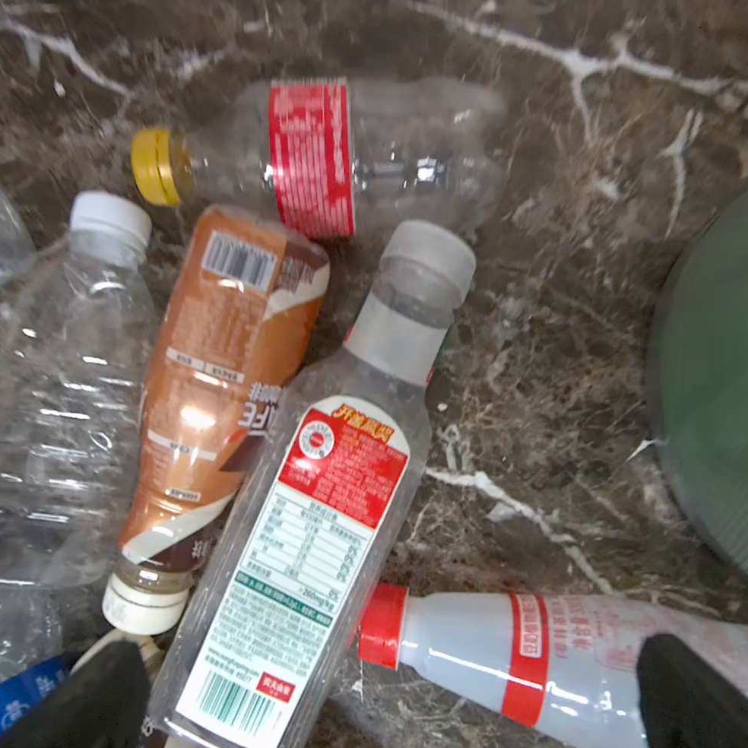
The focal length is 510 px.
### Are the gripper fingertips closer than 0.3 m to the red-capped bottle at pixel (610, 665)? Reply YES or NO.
YES

